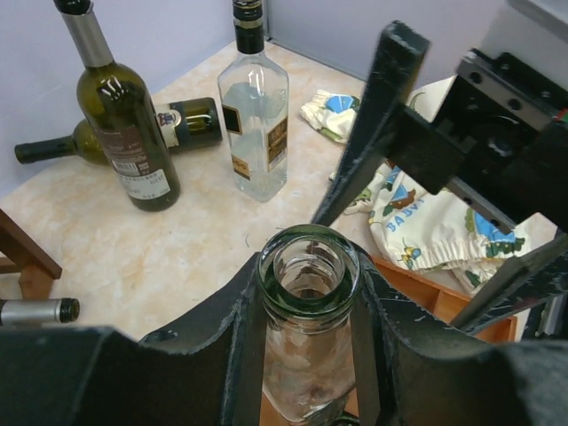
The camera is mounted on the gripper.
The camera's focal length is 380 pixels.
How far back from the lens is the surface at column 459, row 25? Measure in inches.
25 in
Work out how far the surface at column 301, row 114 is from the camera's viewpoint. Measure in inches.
27 in
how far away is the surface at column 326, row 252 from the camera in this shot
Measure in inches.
5 in
